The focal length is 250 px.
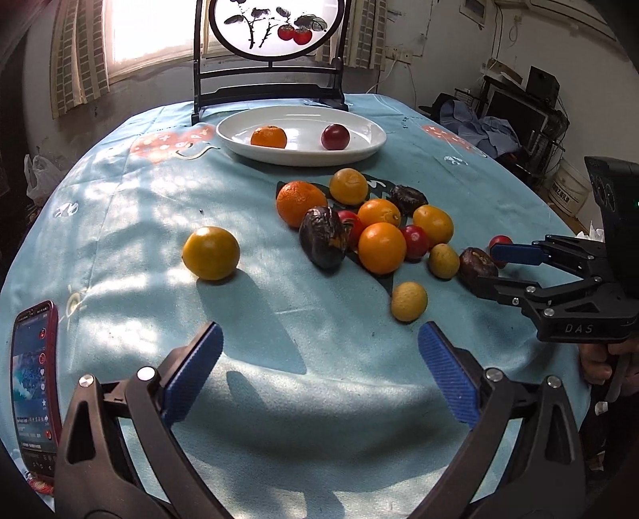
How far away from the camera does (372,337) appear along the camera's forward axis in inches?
5.86

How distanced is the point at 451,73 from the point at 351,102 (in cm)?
112.1

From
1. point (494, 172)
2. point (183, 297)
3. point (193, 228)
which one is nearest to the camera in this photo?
point (183, 297)

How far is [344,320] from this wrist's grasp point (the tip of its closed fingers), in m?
0.032

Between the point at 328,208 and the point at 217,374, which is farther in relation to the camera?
the point at 328,208

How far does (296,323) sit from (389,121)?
1.713 feet

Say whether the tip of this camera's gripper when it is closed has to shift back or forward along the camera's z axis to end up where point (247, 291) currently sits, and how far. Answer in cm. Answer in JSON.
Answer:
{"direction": "forward", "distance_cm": 3.3}

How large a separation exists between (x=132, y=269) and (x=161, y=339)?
7.6 cm

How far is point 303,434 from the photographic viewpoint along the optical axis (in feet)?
0.320

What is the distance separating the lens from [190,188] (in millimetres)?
239

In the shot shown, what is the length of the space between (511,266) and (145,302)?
343 mm

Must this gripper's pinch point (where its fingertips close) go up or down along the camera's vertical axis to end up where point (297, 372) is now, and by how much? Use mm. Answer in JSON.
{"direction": "down", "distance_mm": 33}

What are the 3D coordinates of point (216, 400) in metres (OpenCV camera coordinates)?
(-0.051, 0.073, 0.097)

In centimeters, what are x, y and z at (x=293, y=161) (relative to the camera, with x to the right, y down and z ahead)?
(-2.9, -10.3, 25.9)

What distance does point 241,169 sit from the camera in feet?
0.888

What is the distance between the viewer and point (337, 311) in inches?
6.30

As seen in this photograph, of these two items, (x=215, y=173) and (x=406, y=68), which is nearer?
(x=215, y=173)

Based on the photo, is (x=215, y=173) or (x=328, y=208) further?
(x=215, y=173)

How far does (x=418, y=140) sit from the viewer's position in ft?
1.349

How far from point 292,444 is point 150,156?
15.37 inches

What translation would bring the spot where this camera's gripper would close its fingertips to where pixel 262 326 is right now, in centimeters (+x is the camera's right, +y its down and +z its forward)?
(-3.6, 1.1, 1.6)

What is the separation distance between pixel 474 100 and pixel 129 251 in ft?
5.916

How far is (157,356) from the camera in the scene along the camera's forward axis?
0.106 m

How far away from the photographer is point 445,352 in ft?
0.270

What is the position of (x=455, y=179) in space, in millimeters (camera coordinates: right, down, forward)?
(214, -116, 331)

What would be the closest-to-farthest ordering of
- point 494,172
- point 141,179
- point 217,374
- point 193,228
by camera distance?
point 217,374, point 193,228, point 141,179, point 494,172

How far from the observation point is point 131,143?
1.002 ft
